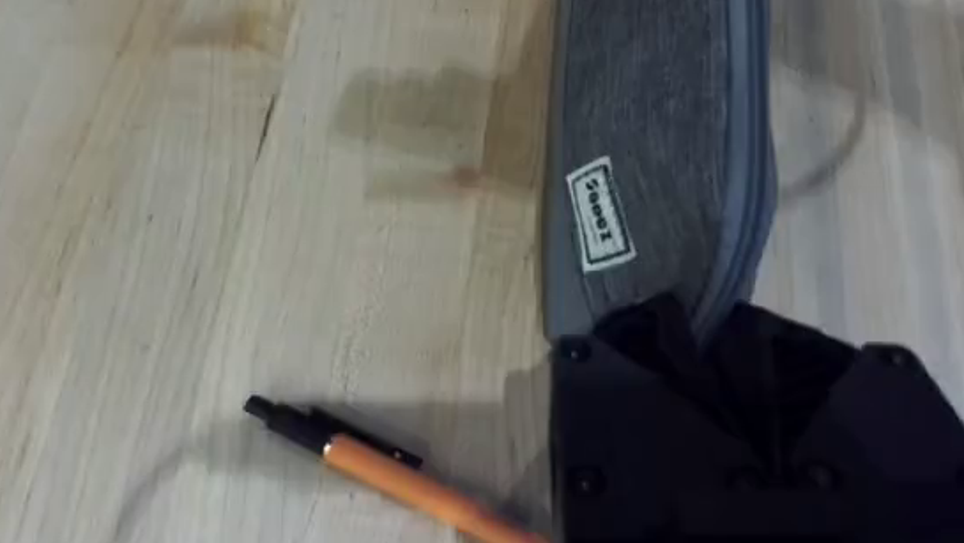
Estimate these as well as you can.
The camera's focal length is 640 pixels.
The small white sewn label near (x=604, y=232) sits 0.219 m from the camera.
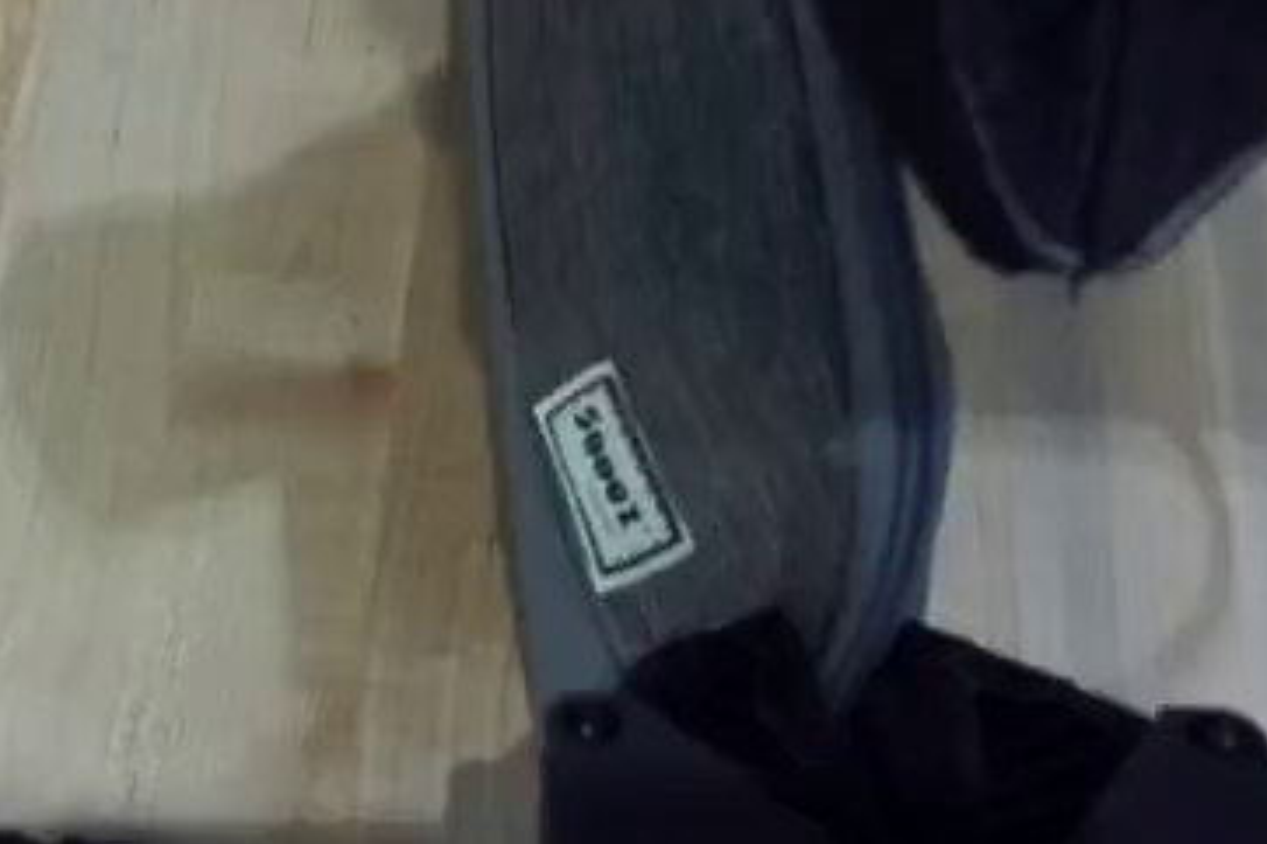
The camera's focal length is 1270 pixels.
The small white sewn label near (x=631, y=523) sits 0.222 m from the camera.
